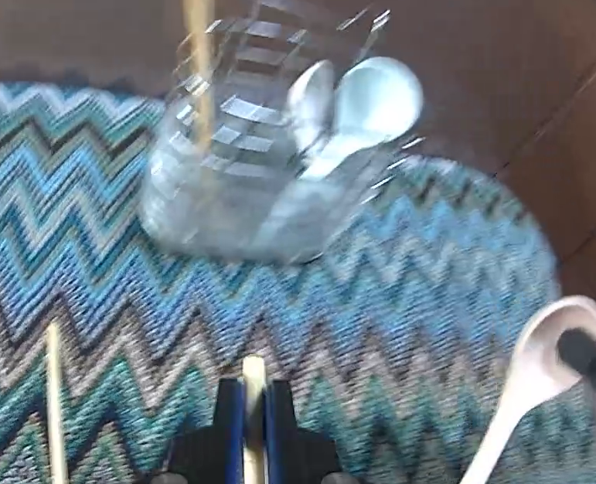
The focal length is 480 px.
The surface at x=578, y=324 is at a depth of 8 inches.
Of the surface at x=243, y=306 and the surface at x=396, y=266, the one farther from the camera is the surface at x=396, y=266.
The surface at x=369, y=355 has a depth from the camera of 12 inches.
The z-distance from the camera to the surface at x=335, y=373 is 12 inches.
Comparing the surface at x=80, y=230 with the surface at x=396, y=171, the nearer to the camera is the surface at x=80, y=230.
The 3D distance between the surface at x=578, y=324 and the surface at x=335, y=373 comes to 6 inches.
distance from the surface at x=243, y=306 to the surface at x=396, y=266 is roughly 5 inches
